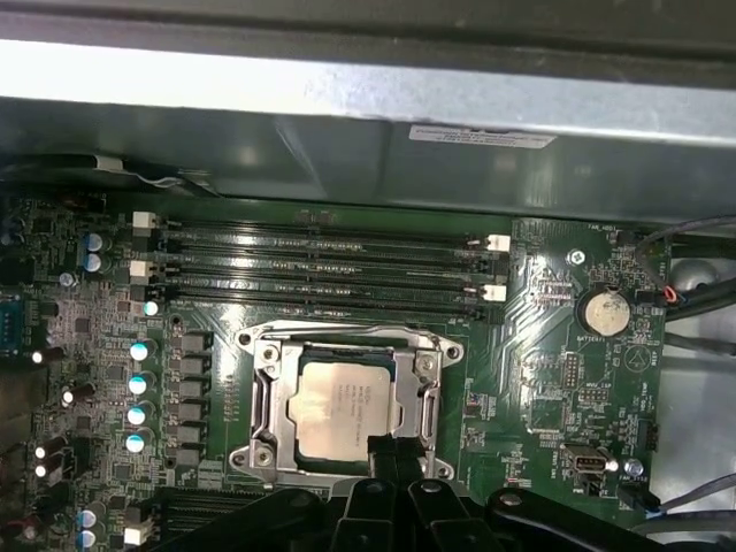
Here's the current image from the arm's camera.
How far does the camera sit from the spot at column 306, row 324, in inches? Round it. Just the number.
8

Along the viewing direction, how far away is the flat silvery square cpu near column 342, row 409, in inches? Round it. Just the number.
8

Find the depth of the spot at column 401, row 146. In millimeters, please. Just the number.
113

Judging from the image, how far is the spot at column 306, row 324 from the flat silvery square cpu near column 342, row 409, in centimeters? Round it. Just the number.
4

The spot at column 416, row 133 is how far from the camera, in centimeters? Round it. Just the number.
10

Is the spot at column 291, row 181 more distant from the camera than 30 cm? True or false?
false

